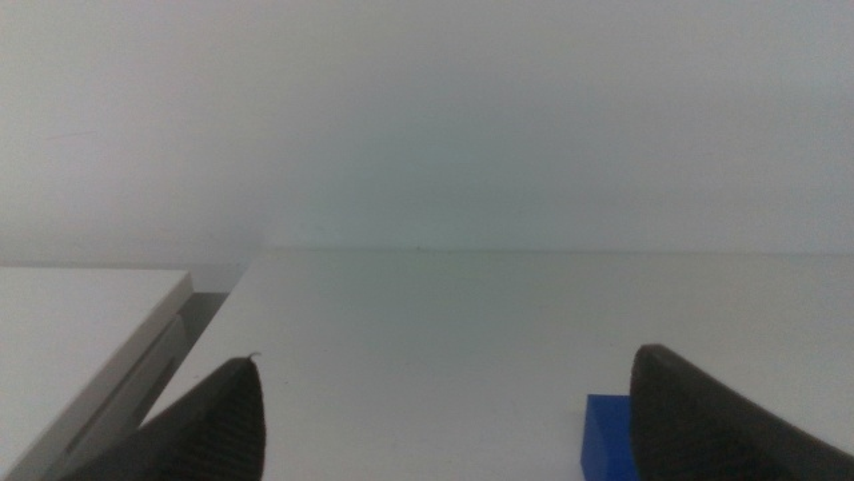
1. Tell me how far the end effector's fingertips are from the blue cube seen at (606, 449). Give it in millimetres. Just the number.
233
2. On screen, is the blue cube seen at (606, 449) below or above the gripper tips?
below
